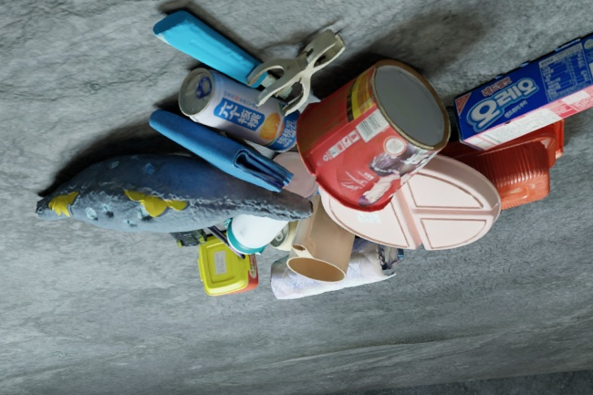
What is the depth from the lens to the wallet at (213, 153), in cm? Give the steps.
Edge pixels: (150, 115), (288, 184)
Real span parallel to the image plane: about 16.3 cm
Apparent span = sqrt((288 - 150)^2 + (184 - 115)^2) = 154 px
Focal length: about 840 px
Distance from the camera = focal length * real span / apparent span = 840 * 16.3 / 154 = 88.9 cm
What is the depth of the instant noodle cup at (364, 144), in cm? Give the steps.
Edge pixels: (319, 186), (426, 80)
Real span parallel to the image plane: about 15.6 cm
Apparent span = sqrt((426 - 319)^2 + (186 - 80)^2) = 151 px
Distance from the camera = focal length * real span / apparent span = 840 * 15.6 / 151 = 86.8 cm
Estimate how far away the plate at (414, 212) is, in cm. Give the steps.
Edge pixels: (343, 228), (494, 186)
Real span parallel to the image plane: about 19.7 cm
Apparent span = sqrt((494 - 343)^2 + (228 - 186)^2) = 157 px
Distance from the camera = focal length * real span / apparent span = 840 * 19.7 / 157 = 105.4 cm
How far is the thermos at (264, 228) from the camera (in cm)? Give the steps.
Edge pixels: (304, 162), (234, 251)
Real span parallel to the image plane: about 14.9 cm
Apparent span = sqrt((304 - 234)^2 + (251 - 162)^2) = 113 px
Distance from the camera = focal length * real span / apparent span = 840 * 14.9 / 113 = 110.8 cm
